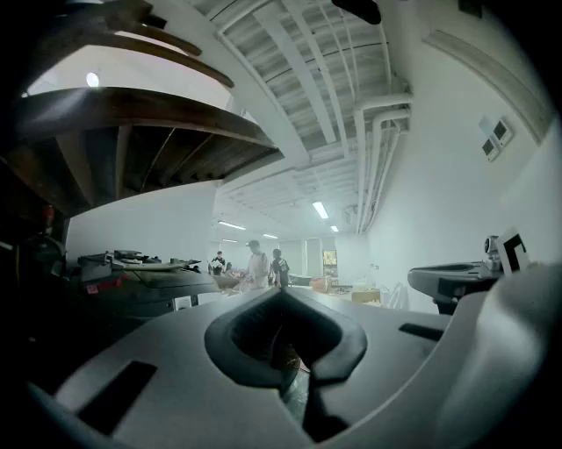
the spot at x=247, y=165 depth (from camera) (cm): 201.7
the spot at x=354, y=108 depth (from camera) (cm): 85.9
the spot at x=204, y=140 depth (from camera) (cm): 82.0
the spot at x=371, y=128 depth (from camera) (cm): 105.6
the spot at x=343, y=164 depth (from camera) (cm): 204.4
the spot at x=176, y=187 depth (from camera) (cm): 159.9
